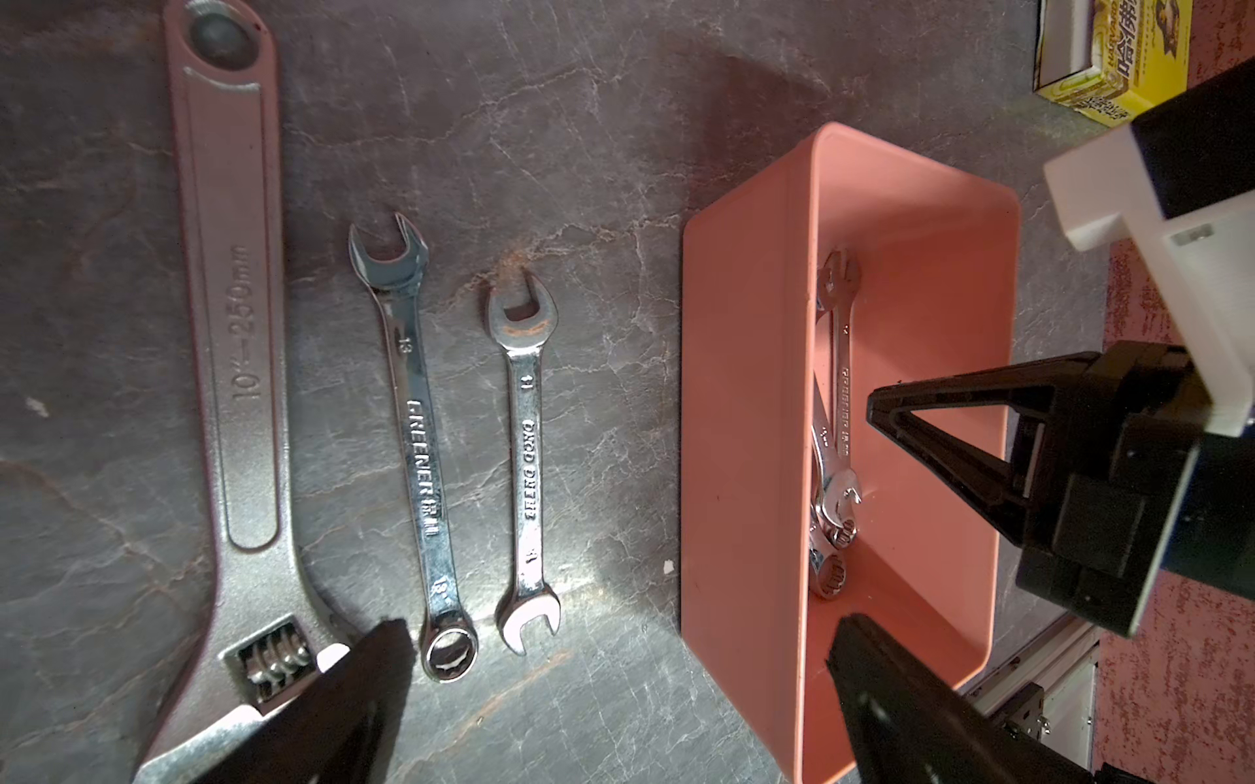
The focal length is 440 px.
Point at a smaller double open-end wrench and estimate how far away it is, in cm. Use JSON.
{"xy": [520, 338], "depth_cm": 17.9}
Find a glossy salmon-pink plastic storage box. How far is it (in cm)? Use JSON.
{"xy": [935, 230], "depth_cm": 24.2}
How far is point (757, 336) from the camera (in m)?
0.171
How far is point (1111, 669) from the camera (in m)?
0.587
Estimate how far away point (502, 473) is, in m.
0.187
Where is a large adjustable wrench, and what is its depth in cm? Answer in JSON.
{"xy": [276, 638], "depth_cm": 14.5}
